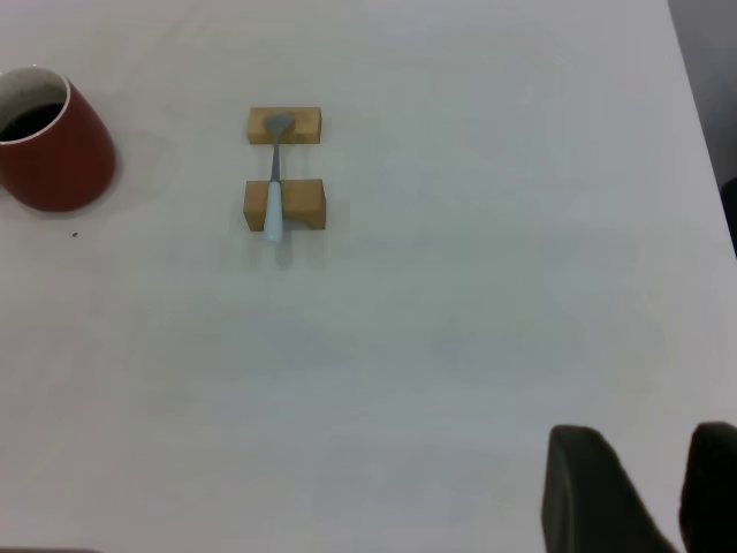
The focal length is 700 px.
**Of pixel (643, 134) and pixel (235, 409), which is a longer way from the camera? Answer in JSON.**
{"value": "pixel (643, 134)"}

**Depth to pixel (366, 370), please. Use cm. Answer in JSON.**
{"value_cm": 50.6}

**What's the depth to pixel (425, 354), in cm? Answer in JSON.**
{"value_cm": 51.2}

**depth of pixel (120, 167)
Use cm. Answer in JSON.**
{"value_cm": 60.3}

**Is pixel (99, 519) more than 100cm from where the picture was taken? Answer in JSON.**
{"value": false}

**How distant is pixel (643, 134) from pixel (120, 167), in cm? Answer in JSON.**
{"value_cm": 44.9}

